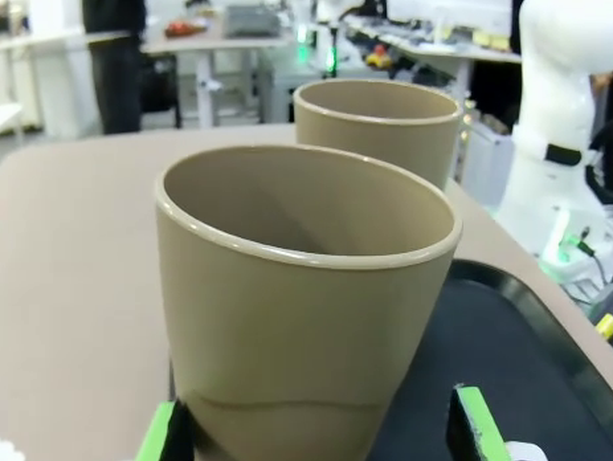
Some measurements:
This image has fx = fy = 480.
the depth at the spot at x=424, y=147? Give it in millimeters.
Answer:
214 mm
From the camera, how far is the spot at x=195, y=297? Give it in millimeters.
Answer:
100 mm
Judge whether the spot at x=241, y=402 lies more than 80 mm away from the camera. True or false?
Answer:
true
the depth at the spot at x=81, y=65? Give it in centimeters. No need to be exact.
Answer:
321 cm
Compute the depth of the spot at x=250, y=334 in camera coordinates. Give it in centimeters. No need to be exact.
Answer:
10 cm
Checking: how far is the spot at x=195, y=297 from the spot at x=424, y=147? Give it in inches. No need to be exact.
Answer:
6 in
